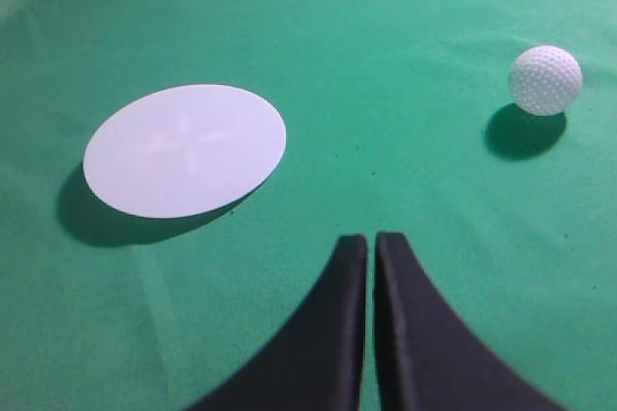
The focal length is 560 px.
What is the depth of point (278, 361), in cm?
7.2
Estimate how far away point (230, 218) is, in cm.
30.5
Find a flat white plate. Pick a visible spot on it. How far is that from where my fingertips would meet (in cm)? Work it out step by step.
Where the fingertips would meet: at (373, 277), depth ≈ 12.0 cm
Flat white plate: at (183, 150), depth ≈ 34.6 cm
Forward = object depth - fingertip depth = 34.6 - 12.0 = 22.6 cm
Right of the fingertips ≈ -11.4 cm
Down from the fingertips ≈ -1.9 cm
Distance = √(forward² + right² + down²) = √(22.6² + (-11.4)² + (-1.9)²) = 25.4 cm
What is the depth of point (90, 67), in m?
0.452
